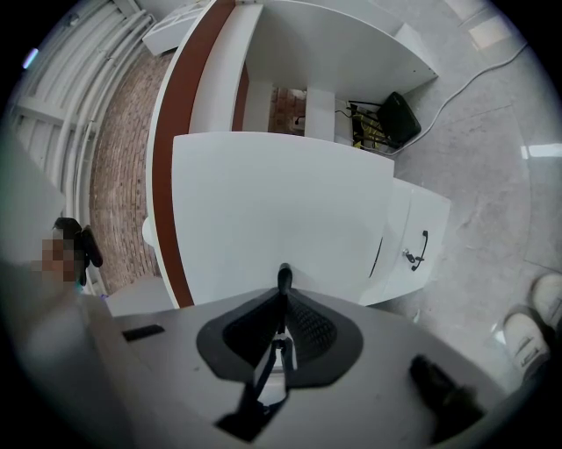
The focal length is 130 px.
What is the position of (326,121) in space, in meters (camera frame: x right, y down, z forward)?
(0.213, -0.507, 0.553)

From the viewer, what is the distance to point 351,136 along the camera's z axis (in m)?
0.710

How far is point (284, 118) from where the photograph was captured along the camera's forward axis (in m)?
0.731

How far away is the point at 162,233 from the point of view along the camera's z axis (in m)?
0.150

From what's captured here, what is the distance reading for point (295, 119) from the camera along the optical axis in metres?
0.731

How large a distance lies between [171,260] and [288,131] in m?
0.892

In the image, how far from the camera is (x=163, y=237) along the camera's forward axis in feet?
0.504

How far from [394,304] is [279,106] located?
4.178ft

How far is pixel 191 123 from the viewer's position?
174mm

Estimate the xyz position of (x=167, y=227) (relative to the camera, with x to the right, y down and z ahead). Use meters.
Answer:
(-0.173, 0.007, 0.161)

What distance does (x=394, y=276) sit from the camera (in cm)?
26.4

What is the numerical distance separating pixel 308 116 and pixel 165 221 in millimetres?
714

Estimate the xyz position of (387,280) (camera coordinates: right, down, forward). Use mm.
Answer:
(256, 142, 263)

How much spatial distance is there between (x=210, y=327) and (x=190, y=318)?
1.3 cm

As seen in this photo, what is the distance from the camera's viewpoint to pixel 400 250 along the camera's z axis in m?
0.246

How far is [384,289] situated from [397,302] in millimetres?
323

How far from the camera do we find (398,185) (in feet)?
0.698
